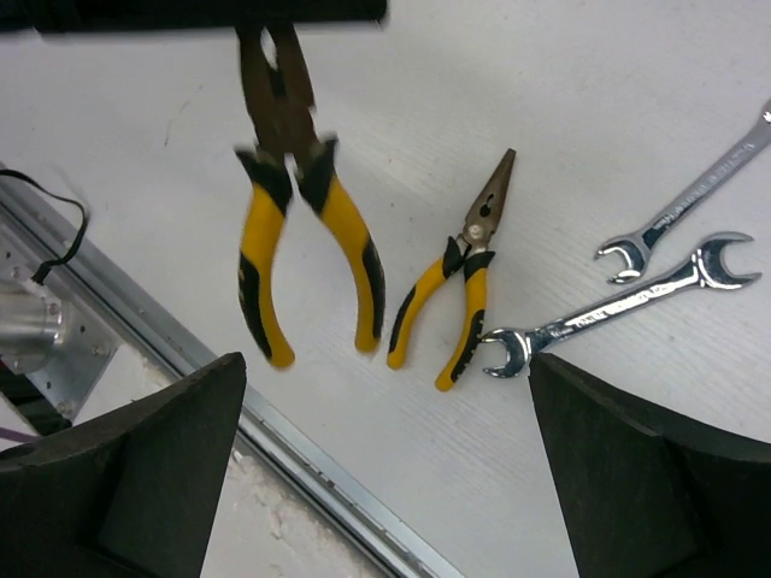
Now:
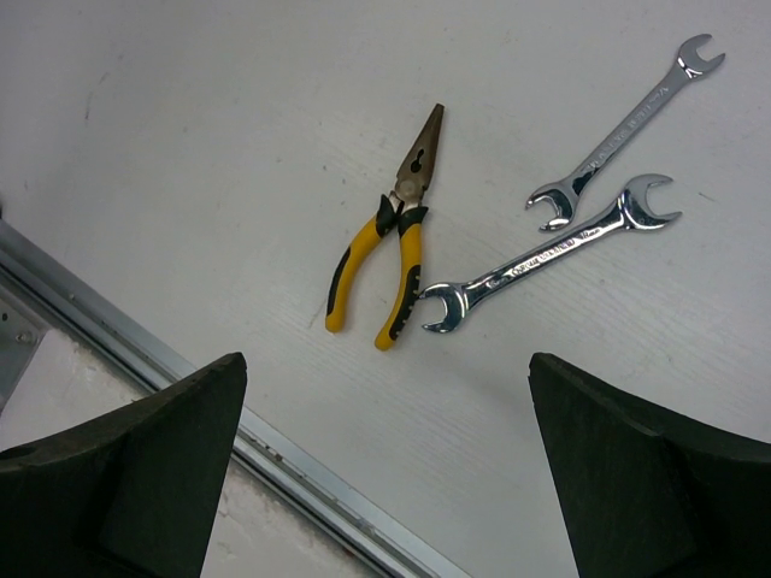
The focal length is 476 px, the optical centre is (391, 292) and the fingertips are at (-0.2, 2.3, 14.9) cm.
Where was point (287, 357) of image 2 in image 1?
[346, 388]
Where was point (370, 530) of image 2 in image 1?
[418, 564]
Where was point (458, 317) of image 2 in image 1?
[520, 363]
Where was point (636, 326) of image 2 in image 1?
[706, 387]
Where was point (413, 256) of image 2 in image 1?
[478, 301]
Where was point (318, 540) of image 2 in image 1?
[367, 571]
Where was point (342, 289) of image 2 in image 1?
[406, 327]
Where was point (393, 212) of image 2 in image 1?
[460, 255]
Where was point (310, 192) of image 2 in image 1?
[377, 228]
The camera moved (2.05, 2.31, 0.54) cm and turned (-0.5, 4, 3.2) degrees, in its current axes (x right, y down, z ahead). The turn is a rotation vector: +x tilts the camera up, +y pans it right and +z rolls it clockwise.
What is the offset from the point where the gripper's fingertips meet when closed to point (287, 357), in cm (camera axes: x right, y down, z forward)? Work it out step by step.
In image 1: (346, 388)
Lens distortion: small
Corrected for the turn = (346, 388) rotated by (0.5, -4, -3.2) degrees = (318, 388)
Parallax in x = 318 − 287 = 31 px
Pixels from centre = 318 − 391 = -73 px
Depth = (focal length × move right − pixels from centre × move ahead) / parallax = (476 × 2.05 − (-73) × 0.54) / 31 = (975.8 − (-39.42)) / 31 = 1015.22 / 31 = 32.7 cm
Right of the camera = (x − centre x) × depth / focal length = (287 − 391) × 32.7 / 476 = -7.1 cm
Down from the camera = (y − centre y) × depth / focal length = (357 − 292) × 32.7 / 476 = 4.5 cm
Offset = (right, down, depth) − fingertips = (-7.1, 4.5, 32.7) − (-0.2, 2.3, 14.9) = (-6.9, 2.2, 17.8) cm
Between the fingers? no
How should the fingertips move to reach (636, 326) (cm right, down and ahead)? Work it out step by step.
In image 1: (706, 387)
Lens distortion: small
Corrected for the turn = (706, 387) rotated by (0.5, -4, -3.2) degrees = (664, 363)
Parallax in y = 363 − 326 = 37 px
Pixels from centre = 363 − 292 = 71 px
Depth = (focal length × move down − pixels from centre × move ahead) / parallax = (476 × 2.31 − 71 × 0.54) / 37 = (1099.56 − 38.34) / 37 = 1061.22 / 37 = 28.7 cm
Right of the camera ≈ 15.0 cm
Down from the camera ≈ 2.1 cm
Offset = (right, down, depth) − fingertips = (15.0, 2.1, 28.7) − (-0.2, 2.3, 14.9) = (15.2, -0.2, 13.8) cm
Between the fingers? no
